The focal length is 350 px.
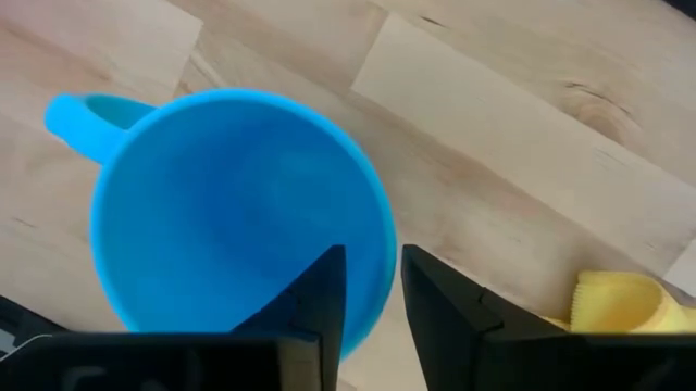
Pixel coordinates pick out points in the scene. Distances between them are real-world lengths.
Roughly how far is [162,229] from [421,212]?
12.2cm

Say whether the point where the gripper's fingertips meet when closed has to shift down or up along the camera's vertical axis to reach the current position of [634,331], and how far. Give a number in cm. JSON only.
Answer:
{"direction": "down", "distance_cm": 4.2}

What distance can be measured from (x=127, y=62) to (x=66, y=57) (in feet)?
0.11

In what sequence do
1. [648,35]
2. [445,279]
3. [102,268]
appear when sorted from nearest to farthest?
[445,279]
[102,268]
[648,35]

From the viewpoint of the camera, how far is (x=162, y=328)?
109mm

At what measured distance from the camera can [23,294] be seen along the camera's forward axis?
8.22 inches

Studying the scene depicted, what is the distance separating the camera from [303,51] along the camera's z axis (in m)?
0.17

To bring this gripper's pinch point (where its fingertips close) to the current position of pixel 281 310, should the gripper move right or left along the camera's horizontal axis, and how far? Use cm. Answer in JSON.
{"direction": "left", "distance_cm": 2.3}

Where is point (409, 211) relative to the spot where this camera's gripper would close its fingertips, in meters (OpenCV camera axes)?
(0.023, -0.012, 0.077)

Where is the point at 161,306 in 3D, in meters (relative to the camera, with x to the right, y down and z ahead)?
(-0.060, 0.035, 0.114)

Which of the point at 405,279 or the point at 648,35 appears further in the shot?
the point at 648,35

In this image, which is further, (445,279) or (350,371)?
(350,371)

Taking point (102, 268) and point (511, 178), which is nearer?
point (102, 268)

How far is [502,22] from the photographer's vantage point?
0.17 metres

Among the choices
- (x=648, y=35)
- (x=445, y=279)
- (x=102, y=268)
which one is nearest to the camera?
(x=445, y=279)

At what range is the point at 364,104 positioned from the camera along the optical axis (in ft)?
0.58

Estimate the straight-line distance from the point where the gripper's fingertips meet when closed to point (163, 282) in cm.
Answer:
7.4

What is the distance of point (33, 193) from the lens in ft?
0.65

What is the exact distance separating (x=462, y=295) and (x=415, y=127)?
0.397 ft

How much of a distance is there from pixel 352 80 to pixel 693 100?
6.48 inches

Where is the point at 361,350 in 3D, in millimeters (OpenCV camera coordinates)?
(9, 88, 204)

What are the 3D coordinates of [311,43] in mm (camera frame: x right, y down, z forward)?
(-17, -77, 174)

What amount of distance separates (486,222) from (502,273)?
0.03 m

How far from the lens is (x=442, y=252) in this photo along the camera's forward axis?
18.9cm

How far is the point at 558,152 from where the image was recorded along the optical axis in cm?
17.6

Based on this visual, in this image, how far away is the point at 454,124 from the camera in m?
0.18

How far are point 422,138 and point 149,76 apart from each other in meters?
0.14
